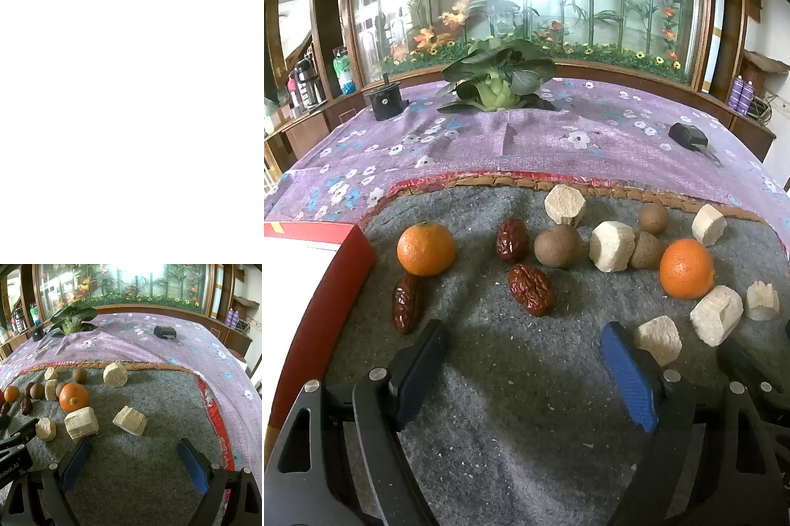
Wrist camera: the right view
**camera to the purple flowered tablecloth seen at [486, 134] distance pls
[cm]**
25.7 cm.

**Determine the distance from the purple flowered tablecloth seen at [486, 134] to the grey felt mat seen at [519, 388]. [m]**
0.261 m.

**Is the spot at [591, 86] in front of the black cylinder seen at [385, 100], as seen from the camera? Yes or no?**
No.

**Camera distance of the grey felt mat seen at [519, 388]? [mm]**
100 mm.

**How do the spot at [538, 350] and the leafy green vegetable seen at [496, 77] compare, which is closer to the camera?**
The spot at [538, 350].

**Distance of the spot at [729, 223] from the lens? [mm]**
167 mm.

